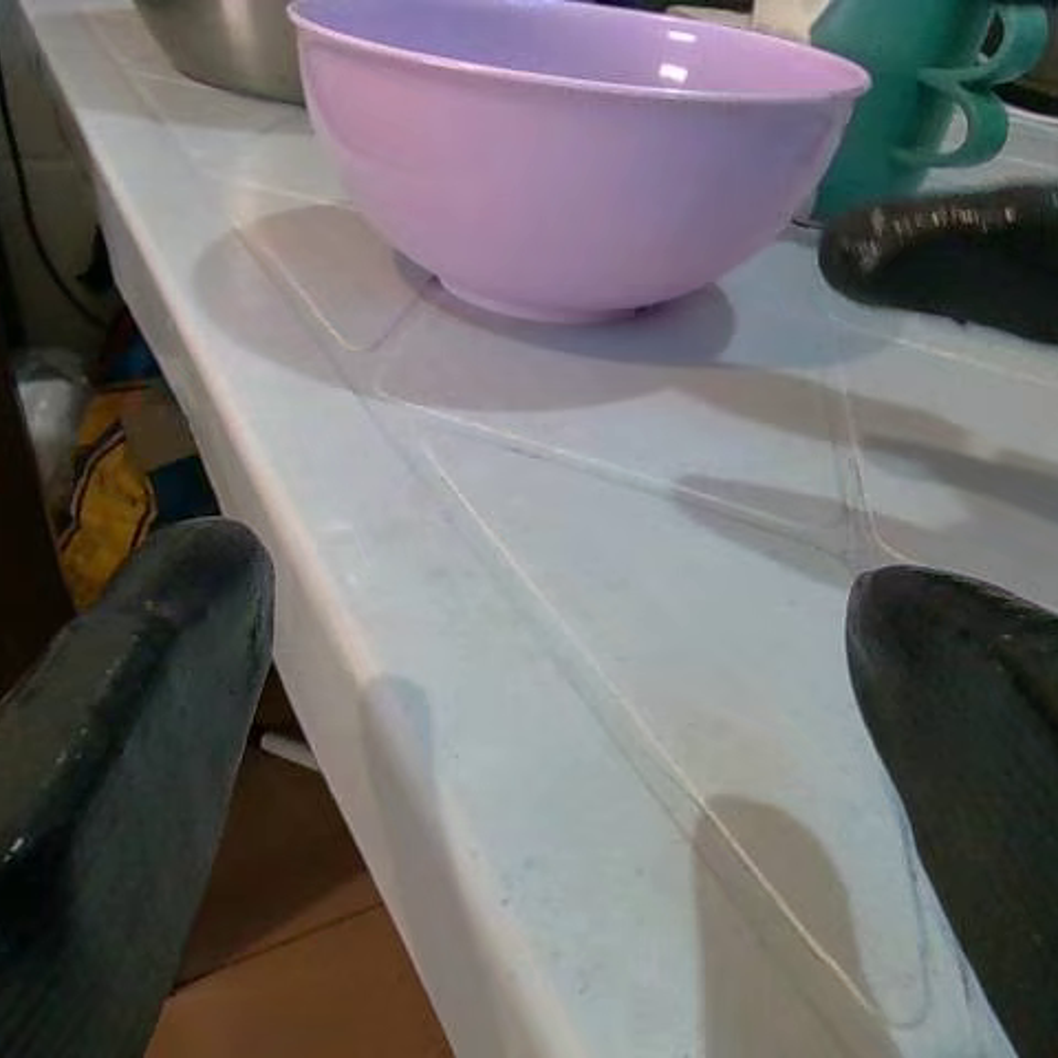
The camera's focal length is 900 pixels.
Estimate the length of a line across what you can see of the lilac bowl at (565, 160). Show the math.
Actual size ≈ 12.0 cm
Edge pixels: (333, 160), (829, 160)
Apparent size = 829 − 333 = 496 px
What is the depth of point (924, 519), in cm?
18.1
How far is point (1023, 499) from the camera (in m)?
0.191
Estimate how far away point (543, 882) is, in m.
0.108
